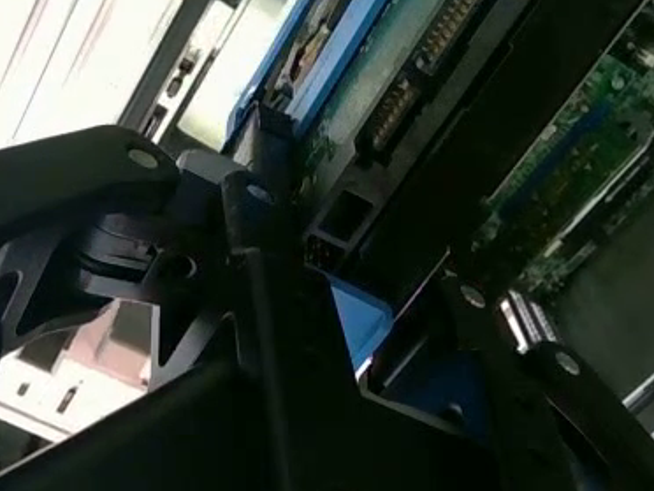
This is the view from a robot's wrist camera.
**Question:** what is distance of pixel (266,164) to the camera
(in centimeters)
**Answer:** 13.8cm.

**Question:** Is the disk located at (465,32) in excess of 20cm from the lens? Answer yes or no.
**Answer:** No.

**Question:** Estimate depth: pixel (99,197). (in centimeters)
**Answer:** 10.0cm.

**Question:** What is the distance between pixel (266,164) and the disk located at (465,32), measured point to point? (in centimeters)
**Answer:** 4.7cm.

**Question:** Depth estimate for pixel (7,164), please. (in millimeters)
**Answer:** 94mm.

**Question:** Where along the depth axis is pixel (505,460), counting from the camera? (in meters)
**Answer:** 0.090m.

